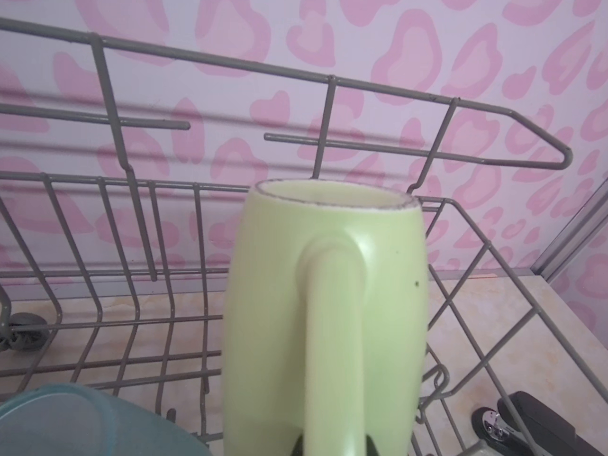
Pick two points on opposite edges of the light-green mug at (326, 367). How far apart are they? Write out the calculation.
Real size ≈ 6.6 cm
Edge pixels: (223, 361), (421, 374)
Apparent size = √((421 - 223)² + (374 - 361)²) = 198 px
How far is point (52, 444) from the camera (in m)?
0.118
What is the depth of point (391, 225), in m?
0.090
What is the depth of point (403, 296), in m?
0.095
